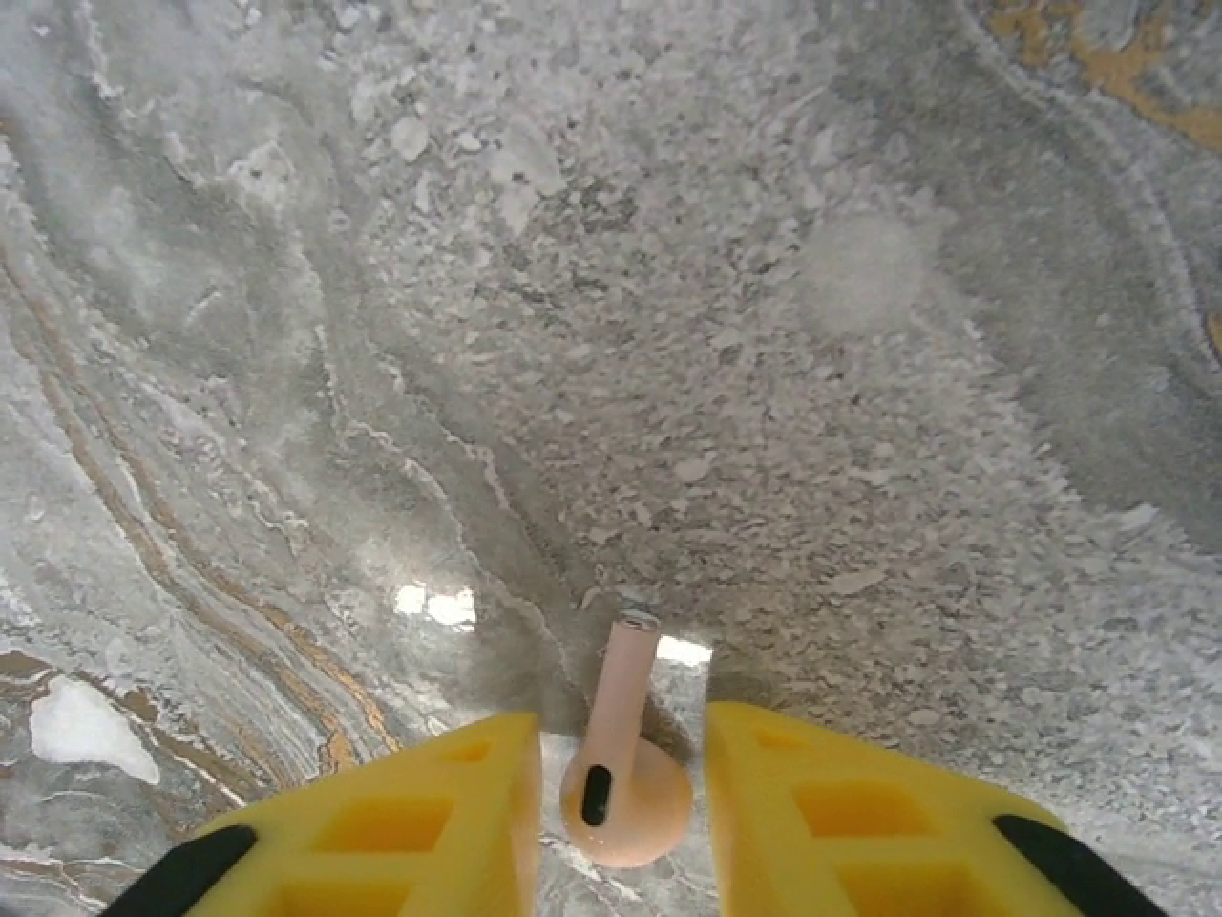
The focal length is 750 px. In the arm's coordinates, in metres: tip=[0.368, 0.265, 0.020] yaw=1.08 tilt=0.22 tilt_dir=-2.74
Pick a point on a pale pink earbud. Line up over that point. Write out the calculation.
Pale pink earbud: pixel (625, 793)
Where the gripper would land: (622, 741)
Error right in the image: about 0.001 m
Error up in the image: about -0.003 m
Image right, in the arm's axes = (cos(yaw), sin(yaw)) = (cos(1.08), sin(1.08)) = (0.471, 0.882)
Image up, in the arm's axes = (-sin(yaw), cos(yaw)) = (-0.882, 0.471)
Move = error right * image right + error up * image up = 0.001 * (0.471, 0.882) + (-0.003) * (-0.882, 0.471) = (0.003, -0.001) m
Goal = tip + move = (0.368, 0.265) + (0.003, -0.001) = (0.371, 0.264) m
Length of the move = sqrt(0.003^2 + (-0.001)^2) = 0.003 m
Already lined up (within 0.02 m)? 0.003 < 0.02, so yes
